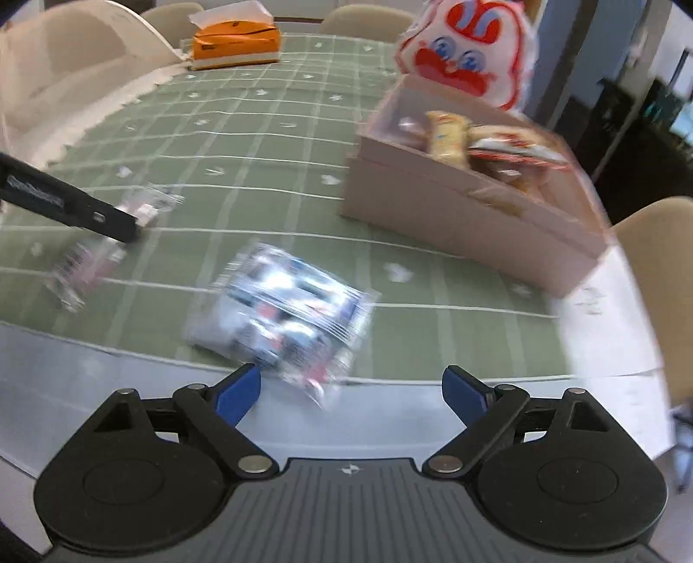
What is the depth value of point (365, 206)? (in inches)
8.9 in
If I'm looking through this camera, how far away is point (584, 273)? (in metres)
0.205 m
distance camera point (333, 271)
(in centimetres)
20.6 cm
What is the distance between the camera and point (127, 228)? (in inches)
6.9 in
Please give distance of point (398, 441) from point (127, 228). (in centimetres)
21.2 cm
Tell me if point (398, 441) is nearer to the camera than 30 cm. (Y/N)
Y
